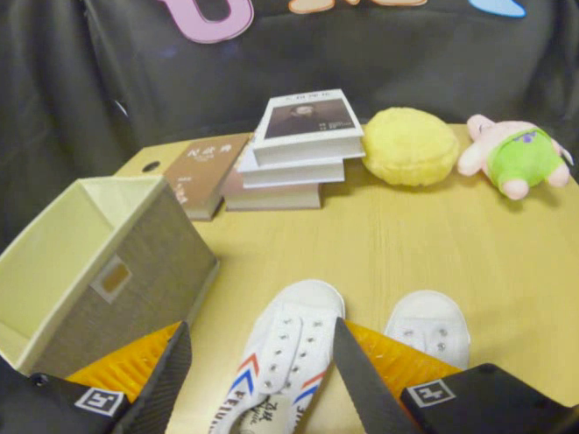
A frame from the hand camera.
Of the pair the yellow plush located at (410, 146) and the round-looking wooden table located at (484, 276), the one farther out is the yellow plush.
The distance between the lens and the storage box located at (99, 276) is 20.4 cm.
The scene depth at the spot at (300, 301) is 28.3 cm.
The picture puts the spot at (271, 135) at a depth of 45.0 cm.
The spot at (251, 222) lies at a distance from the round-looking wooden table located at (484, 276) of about 35.6 cm.
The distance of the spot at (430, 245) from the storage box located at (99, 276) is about 38.3 cm.
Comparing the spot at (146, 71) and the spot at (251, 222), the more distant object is the spot at (146, 71).
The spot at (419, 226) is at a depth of 38.2 cm.
